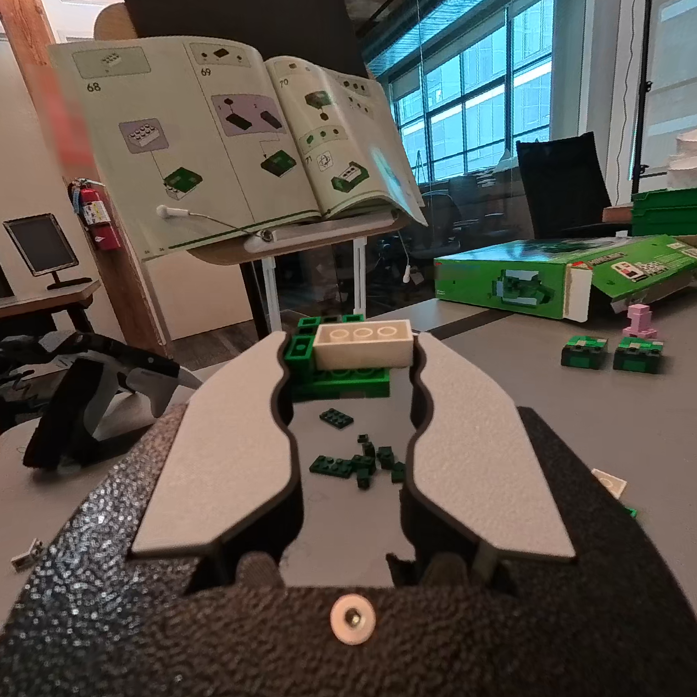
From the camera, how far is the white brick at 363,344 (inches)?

4.6 inches

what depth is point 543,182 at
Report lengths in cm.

139.7 centimetres

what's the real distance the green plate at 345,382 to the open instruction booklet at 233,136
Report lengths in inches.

13.1 inches

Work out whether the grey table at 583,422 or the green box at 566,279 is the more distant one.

The green box

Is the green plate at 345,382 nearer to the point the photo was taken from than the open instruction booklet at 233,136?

Yes

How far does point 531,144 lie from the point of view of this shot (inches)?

54.8 inches

